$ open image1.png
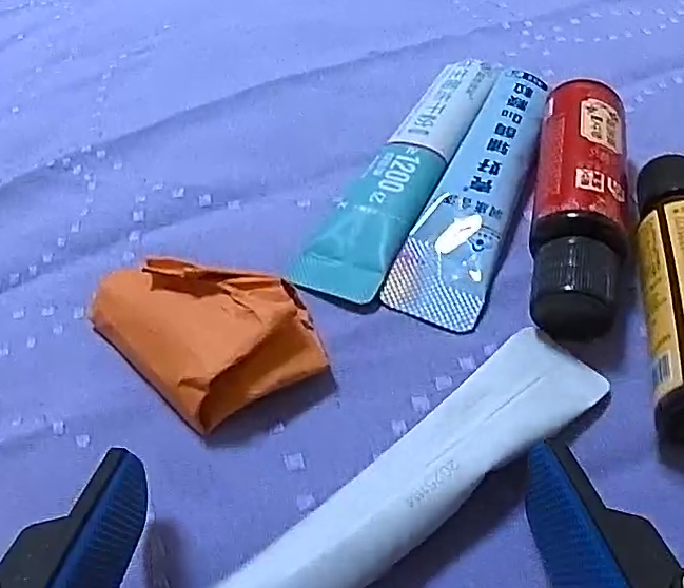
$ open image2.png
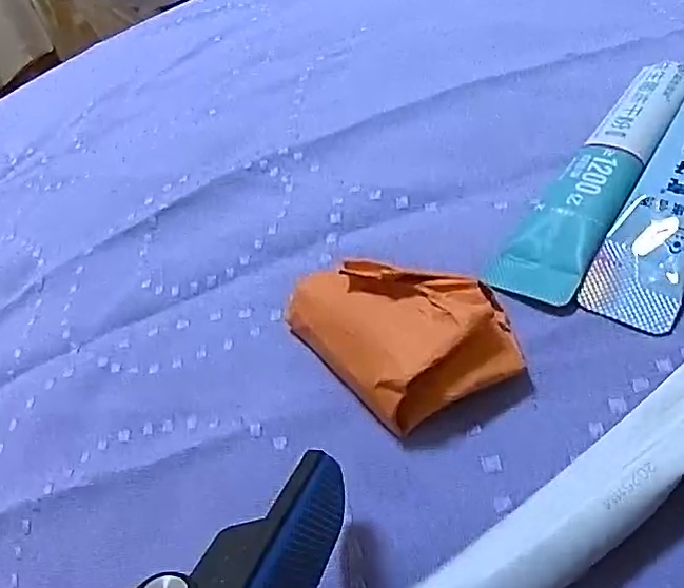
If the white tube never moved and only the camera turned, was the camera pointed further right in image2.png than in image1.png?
No
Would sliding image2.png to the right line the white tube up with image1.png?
No
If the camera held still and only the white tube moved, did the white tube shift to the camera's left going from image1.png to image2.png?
No
